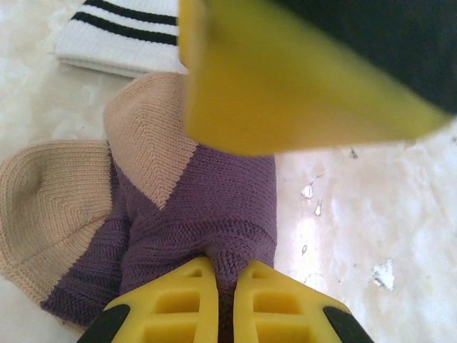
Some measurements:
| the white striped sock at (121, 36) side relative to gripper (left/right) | left |
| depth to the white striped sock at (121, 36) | 6 inches |
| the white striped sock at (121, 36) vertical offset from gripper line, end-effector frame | 3 inches up |
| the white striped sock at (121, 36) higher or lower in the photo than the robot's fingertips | higher |
